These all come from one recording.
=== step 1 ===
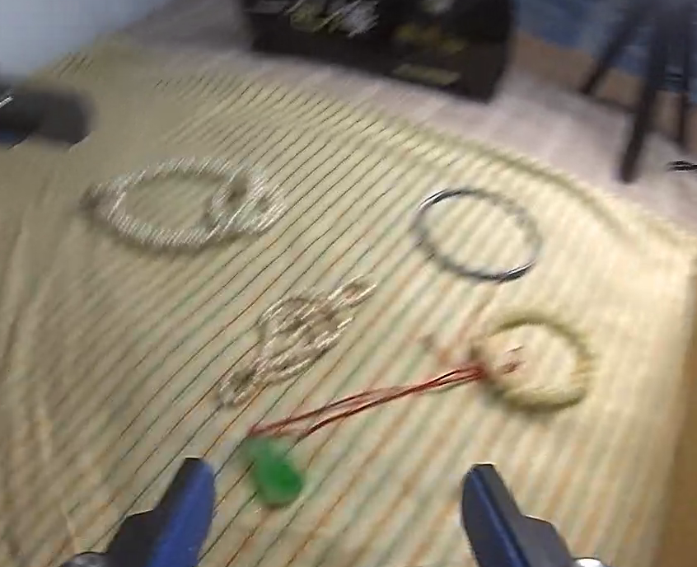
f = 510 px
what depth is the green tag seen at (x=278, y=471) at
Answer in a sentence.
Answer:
That's 18.8 cm.
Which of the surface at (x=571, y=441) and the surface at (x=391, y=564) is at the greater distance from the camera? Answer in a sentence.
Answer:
The surface at (x=571, y=441) lies farther out.
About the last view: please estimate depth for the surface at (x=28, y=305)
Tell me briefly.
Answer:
24.2 cm from the camera.
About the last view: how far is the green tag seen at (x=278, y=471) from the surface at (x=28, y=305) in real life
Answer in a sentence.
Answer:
I'd say 17.2 cm.
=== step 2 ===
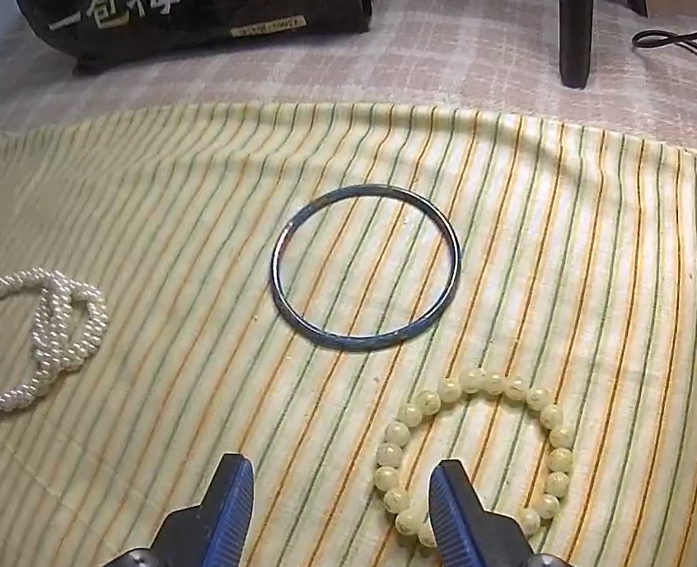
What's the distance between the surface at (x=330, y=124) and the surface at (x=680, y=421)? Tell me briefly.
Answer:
Looks like 18.9 cm.
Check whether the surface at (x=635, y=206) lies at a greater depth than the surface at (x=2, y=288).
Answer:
No
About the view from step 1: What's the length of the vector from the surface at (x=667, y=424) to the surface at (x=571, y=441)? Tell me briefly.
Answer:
Roughly 5.6 cm.
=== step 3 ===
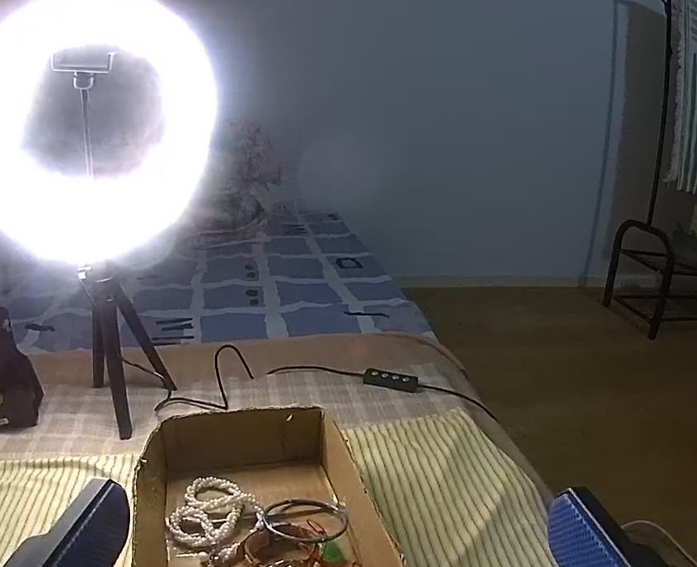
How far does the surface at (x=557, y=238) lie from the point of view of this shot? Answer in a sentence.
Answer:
The camera is 206.7 cm from the surface at (x=557, y=238).
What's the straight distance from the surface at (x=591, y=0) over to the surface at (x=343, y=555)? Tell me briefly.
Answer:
Estimated: 221.8 cm.
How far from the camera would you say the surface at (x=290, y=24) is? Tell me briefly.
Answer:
159.0 cm.
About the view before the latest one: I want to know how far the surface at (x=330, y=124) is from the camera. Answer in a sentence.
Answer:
I'd say 22.8 cm.
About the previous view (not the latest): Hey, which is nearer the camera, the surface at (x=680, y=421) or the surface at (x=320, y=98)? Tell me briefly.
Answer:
Looks like the surface at (x=680, y=421).
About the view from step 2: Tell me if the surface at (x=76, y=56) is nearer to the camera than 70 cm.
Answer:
Yes
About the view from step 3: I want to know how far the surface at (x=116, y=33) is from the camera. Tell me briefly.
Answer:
41.6 cm, roughly.
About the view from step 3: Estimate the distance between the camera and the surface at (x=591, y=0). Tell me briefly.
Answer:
About 171.9 cm from the camera.
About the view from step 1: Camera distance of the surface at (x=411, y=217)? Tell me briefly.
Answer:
About 28.5 cm from the camera.
